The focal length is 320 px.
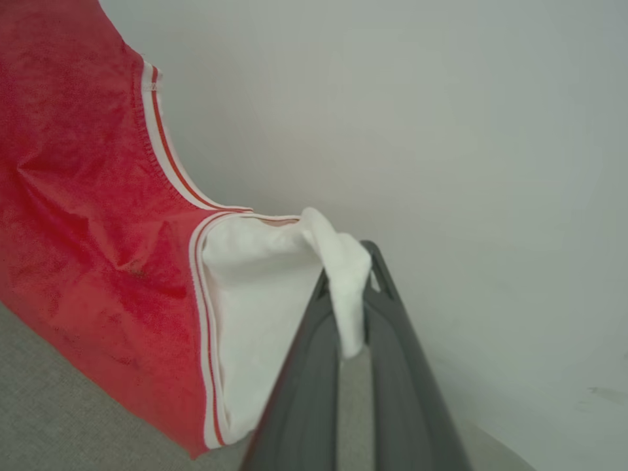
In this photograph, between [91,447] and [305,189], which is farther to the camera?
[305,189]

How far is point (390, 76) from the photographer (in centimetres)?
27.5

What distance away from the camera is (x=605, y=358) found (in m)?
0.336

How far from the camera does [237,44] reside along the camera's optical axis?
1.053 feet

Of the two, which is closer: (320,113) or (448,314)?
(320,113)

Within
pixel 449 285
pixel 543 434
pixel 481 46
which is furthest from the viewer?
pixel 543 434

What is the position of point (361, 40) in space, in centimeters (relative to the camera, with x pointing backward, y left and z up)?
(-27.0, -4.1, 17.1)

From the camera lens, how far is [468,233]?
0.326 m

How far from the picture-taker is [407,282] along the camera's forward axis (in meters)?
0.400

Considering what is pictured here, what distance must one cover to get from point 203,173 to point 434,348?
408 mm

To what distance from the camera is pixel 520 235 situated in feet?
0.992

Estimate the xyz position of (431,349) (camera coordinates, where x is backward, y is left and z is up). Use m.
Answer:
(-0.450, -0.172, -0.168)

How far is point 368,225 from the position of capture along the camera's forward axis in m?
0.374

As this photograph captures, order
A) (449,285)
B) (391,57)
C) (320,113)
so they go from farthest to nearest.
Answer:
(449,285) → (320,113) → (391,57)

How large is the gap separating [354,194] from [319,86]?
0.119 metres

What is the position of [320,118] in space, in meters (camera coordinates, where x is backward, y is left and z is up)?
(-0.326, -0.007, 0.121)

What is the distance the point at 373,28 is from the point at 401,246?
0.227m

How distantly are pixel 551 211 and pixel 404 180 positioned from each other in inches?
5.67

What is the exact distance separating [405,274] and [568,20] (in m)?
0.290

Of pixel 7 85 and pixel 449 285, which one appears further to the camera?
pixel 449 285

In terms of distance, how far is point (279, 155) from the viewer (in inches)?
14.74

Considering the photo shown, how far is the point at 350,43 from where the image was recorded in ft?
0.903

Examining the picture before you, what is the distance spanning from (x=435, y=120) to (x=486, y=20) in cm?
8.4
